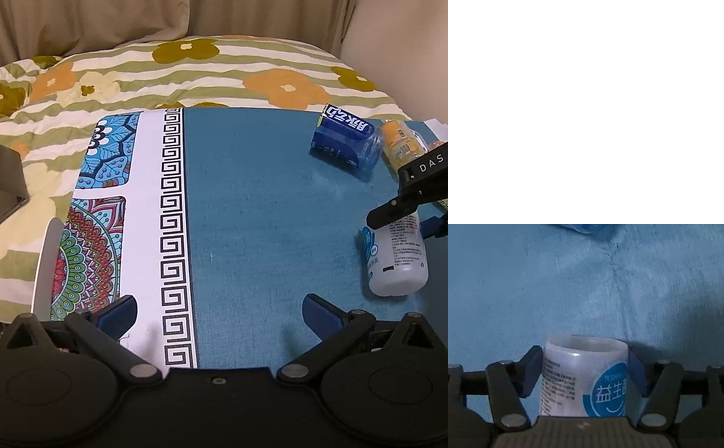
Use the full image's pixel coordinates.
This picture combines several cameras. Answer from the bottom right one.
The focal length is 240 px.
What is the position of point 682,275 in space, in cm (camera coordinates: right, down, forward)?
(7.1, -4.3, 16.2)

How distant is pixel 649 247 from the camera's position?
0.551ft

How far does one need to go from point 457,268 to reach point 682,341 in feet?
0.83

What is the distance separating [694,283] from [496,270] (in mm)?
185

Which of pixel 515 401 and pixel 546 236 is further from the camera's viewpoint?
pixel 546 236

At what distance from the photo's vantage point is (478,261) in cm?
23.5

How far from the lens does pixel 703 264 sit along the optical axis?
155mm

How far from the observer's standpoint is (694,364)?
16.4 centimetres

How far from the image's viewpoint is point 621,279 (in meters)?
0.18

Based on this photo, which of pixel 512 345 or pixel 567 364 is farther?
pixel 512 345

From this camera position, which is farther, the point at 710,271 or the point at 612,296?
the point at 612,296

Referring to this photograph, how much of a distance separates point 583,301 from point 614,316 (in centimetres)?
2.9

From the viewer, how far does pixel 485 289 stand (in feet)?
0.76

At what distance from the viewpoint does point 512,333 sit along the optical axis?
22.2 cm

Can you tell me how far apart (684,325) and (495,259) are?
191 mm

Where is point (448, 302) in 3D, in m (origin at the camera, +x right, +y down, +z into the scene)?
(-0.169, -0.035, 0.258)

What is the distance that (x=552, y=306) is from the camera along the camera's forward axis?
204mm
